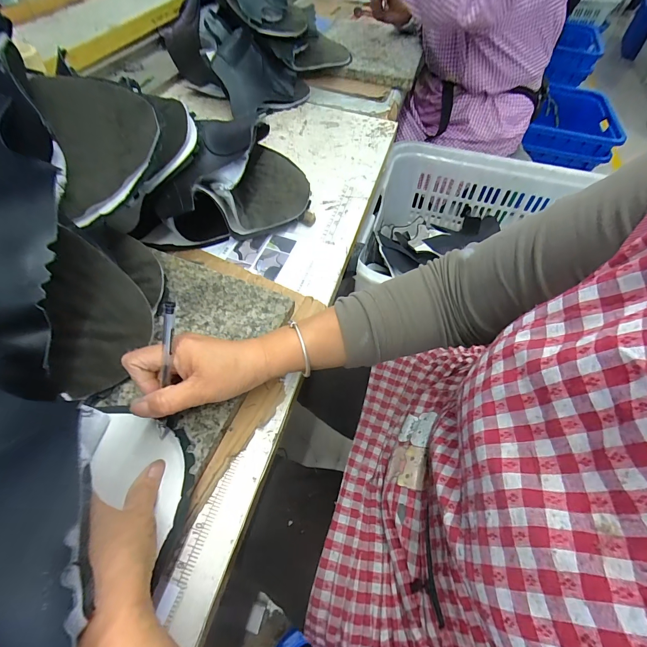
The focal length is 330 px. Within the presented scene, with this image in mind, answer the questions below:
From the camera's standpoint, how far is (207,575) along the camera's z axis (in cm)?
28.7

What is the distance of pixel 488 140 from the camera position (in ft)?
3.263

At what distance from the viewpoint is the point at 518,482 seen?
184 mm

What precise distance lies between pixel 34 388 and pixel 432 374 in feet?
1.516

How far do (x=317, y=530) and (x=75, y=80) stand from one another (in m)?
0.599

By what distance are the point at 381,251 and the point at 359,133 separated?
0.853 ft

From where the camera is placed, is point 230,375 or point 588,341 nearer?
point 588,341

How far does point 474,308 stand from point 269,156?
0.444m

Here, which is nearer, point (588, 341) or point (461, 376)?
point (588, 341)

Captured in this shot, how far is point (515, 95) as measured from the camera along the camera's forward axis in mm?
942

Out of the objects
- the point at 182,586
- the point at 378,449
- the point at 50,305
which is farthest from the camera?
the point at 378,449

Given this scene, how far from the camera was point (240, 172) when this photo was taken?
1.491 feet

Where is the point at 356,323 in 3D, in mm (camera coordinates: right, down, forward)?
(34, 0, 338)

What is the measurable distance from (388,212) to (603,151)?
1173 mm

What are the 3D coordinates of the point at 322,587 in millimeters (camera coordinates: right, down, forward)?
(-1, 275, 343)

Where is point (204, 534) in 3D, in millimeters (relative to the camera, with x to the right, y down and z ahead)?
(-110, 195, 303)

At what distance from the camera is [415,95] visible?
1.056 metres

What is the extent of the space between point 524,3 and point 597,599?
3.665ft

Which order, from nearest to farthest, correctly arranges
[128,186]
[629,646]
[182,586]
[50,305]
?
1. [629,646]
2. [182,586]
3. [50,305]
4. [128,186]

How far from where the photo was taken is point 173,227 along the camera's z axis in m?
0.477

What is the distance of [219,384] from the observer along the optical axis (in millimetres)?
296

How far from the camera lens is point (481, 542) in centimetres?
19.4

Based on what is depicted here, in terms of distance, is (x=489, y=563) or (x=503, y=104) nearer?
(x=489, y=563)
